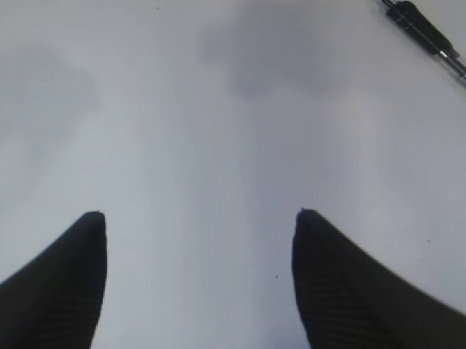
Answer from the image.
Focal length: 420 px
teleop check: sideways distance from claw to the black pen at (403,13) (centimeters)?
right 13.7
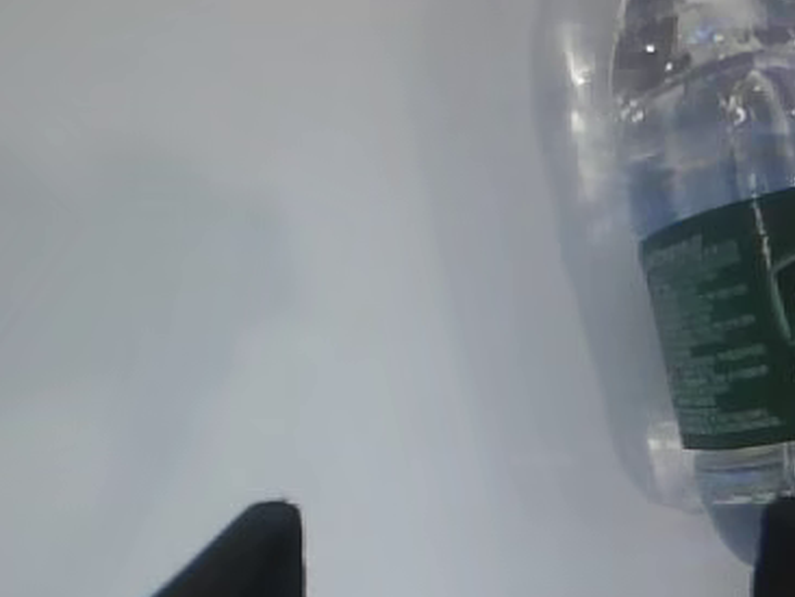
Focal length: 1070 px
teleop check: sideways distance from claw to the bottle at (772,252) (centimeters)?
right 5.4
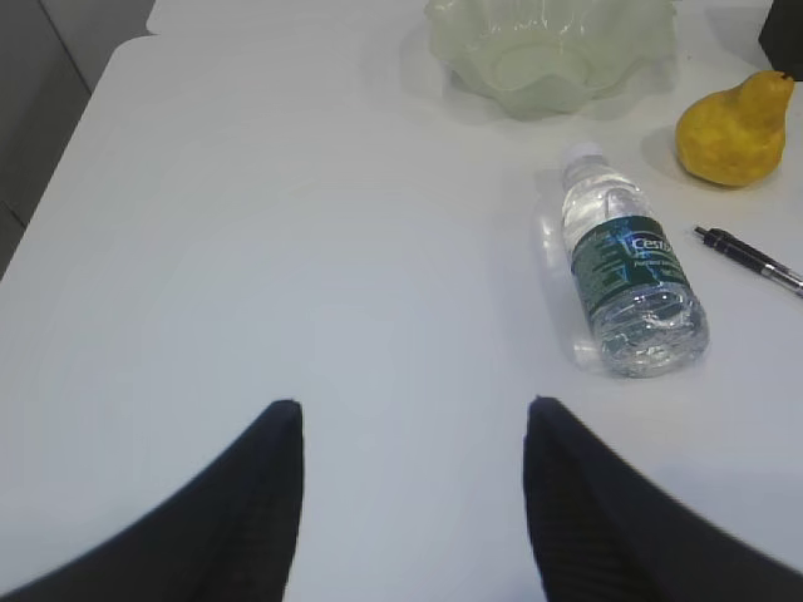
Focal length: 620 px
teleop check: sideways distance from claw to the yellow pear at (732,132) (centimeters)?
right 22.7
